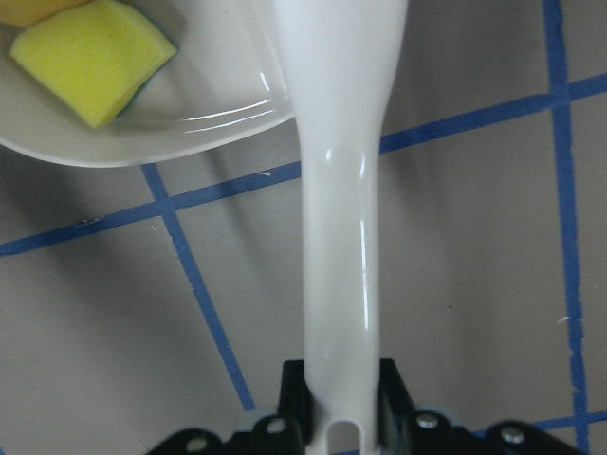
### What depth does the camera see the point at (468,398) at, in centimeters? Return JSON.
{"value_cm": 32.3}

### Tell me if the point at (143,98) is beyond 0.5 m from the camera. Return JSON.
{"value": false}

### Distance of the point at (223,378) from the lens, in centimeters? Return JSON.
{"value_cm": 33.4}

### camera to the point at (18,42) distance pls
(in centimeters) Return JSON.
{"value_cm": 22.5}

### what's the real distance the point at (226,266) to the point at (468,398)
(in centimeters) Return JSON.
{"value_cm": 20.1}

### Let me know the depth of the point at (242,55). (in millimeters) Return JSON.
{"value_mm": 236}

